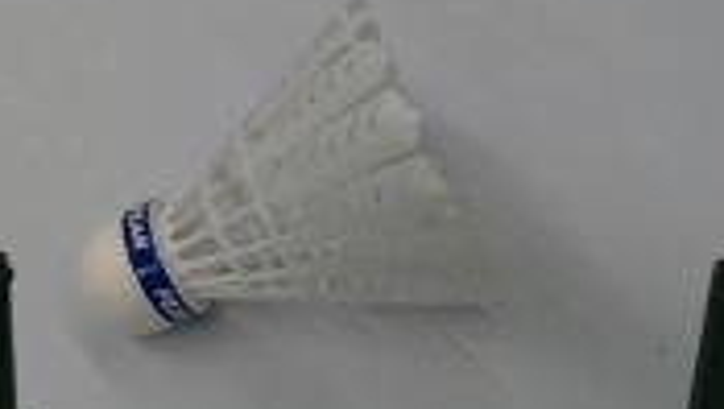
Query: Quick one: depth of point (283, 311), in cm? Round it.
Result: 19 cm.
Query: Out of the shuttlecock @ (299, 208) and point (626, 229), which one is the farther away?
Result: Point (626, 229).
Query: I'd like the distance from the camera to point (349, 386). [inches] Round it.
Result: 7 in.
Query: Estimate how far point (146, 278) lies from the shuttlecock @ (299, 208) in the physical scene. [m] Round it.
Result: 0.03 m.
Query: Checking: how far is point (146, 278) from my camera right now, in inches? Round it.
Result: 7 in.
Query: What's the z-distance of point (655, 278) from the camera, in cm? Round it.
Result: 19 cm.
